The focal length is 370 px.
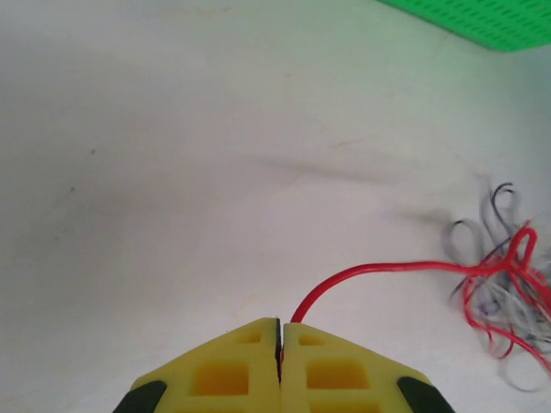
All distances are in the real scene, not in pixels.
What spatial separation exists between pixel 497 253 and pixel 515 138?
92 mm

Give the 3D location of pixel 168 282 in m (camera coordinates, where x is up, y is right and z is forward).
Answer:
(-0.031, -0.044, 0.151)

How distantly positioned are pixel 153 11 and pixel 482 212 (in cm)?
23.2

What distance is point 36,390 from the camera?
0.420ft

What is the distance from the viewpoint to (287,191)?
0.592ft

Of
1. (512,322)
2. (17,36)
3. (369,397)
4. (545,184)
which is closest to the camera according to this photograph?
(369,397)

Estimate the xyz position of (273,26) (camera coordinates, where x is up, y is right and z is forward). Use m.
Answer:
(0.091, -0.001, 0.184)

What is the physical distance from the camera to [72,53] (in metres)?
0.141

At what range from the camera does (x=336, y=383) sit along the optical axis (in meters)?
0.073

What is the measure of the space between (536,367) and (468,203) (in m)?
0.136

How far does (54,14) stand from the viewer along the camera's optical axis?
0.139m

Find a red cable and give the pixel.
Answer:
(370, 268)

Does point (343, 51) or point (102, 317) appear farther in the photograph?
point (343, 51)

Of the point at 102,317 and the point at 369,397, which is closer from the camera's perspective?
the point at 369,397

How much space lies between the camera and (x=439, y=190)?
23.2 centimetres

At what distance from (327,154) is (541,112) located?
0.724 feet

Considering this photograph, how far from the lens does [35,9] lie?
0.136 m

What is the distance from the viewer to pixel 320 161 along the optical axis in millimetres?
191
